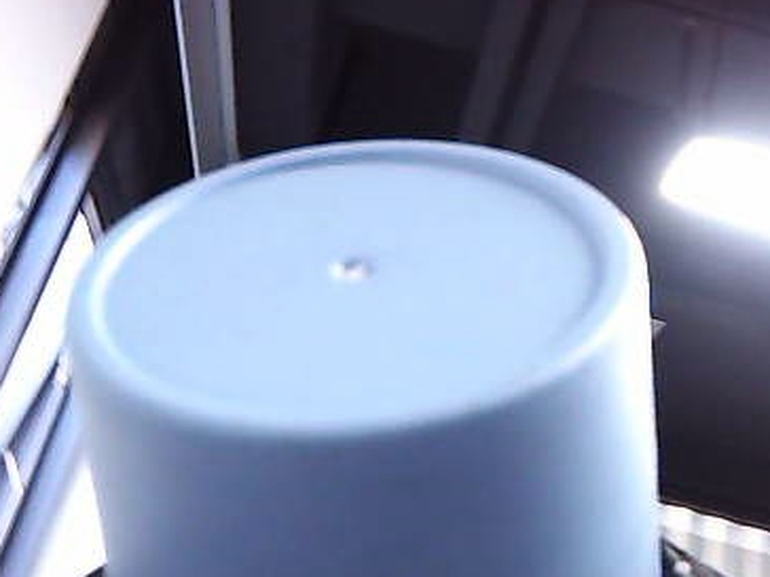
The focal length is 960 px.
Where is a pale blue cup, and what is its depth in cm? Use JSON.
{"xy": [362, 360], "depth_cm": 8.3}
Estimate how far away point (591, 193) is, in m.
0.100
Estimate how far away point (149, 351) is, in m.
0.086
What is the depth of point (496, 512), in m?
0.083
